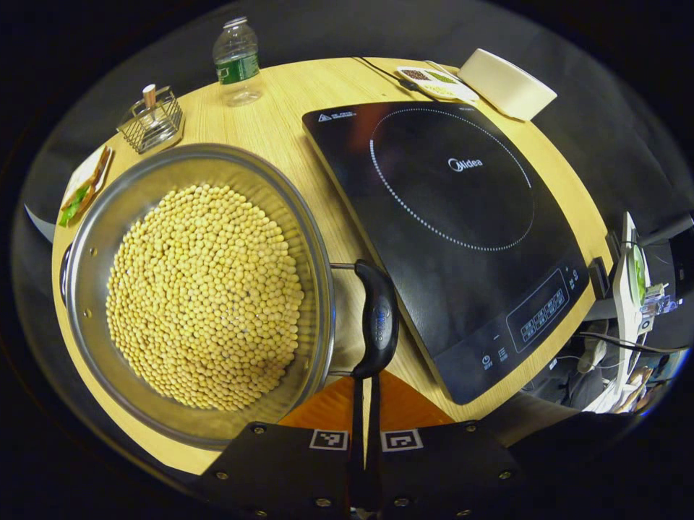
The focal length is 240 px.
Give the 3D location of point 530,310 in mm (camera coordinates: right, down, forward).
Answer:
(161, 50, 152)

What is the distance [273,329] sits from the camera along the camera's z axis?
165 millimetres

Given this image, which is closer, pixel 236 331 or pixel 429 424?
pixel 429 424

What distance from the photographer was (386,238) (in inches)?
6.21

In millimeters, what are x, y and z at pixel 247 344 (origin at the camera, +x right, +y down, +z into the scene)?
(-78, 74, 158)

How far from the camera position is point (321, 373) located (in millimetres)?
117

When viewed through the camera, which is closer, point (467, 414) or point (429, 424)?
point (429, 424)

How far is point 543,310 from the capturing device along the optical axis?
0.153 metres

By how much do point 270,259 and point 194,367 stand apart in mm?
129

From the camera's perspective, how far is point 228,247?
0.175m

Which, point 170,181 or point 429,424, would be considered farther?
point 170,181

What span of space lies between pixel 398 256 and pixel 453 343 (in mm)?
82

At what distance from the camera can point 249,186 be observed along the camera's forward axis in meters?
0.171

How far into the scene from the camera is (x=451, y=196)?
0.172 m

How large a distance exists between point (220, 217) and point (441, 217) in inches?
7.26

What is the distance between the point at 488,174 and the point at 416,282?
151 millimetres

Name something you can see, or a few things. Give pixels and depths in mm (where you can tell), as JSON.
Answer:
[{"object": "divided snack dish", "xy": [435, 76]}, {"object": "induction cooktop", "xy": [453, 217], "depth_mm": 167}, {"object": "white toaster", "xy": [507, 72]}, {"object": "steel pot", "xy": [113, 217]}, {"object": "sandwich", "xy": [84, 188]}, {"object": "wire holder", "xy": [150, 123]}]

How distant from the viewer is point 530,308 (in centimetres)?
15.2
